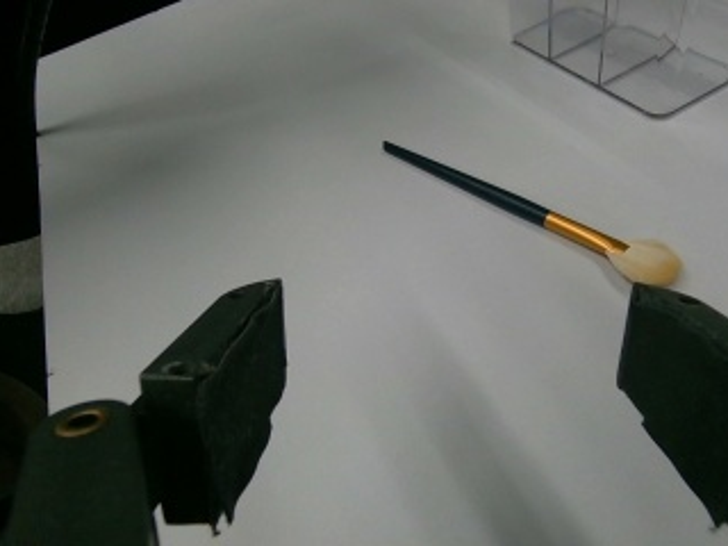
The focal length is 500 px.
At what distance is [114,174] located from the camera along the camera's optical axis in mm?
339

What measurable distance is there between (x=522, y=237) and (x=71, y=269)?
0.242 metres

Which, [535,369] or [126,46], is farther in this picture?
[126,46]

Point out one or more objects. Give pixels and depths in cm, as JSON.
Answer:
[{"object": "organizer", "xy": [640, 46], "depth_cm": 24.8}]

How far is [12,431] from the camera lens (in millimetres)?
340

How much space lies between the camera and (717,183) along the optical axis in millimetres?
201

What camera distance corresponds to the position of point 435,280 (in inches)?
8.34

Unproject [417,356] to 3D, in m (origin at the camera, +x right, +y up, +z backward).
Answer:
(0.021, -0.032, -0.191)

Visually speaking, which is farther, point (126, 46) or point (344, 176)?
point (126, 46)

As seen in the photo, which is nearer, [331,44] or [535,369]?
[535,369]

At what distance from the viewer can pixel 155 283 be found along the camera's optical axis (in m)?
0.261

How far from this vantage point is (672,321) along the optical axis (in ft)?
0.262

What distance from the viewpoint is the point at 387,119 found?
0.297 metres

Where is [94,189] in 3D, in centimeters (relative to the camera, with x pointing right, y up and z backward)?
(-17.3, 5.4, -33.3)

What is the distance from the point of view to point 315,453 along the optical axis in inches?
7.05

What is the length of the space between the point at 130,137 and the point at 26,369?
0.618ft

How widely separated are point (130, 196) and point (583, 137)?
0.267 meters

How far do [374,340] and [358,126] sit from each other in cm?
15.3
